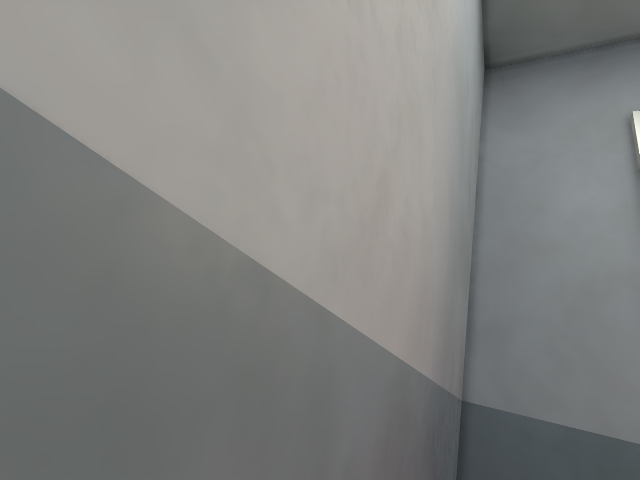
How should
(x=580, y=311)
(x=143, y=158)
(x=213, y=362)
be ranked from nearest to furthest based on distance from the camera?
(x=143, y=158), (x=213, y=362), (x=580, y=311)

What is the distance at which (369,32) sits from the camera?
335 mm

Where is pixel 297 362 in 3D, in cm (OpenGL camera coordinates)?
(-1.6, -8.6, -23.0)

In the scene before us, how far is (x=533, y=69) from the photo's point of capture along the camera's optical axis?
172.8 centimetres

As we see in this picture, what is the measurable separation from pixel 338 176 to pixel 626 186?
5.151 feet

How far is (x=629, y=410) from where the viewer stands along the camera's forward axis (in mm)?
1011

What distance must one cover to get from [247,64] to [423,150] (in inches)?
17.50

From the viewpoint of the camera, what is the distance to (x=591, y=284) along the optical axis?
3.928ft

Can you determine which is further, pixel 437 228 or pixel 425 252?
pixel 437 228

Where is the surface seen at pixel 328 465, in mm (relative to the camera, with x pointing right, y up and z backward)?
(7, -190, -276)

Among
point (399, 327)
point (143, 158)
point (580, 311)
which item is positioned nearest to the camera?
point (143, 158)

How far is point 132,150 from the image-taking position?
0.126 meters

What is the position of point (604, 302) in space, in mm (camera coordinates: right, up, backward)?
(1005, -221, -1157)

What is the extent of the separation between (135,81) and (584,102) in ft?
6.541

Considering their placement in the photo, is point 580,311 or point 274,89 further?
point 580,311

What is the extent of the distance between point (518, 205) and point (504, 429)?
2.937ft

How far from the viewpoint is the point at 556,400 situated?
3.593 ft

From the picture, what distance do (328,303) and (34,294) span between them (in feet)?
0.651

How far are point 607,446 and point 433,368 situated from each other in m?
0.784

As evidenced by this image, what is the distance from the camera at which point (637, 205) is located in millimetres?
1246

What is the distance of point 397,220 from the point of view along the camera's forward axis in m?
0.438

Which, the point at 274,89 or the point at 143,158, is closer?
the point at 143,158

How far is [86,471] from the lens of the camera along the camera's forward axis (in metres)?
0.114
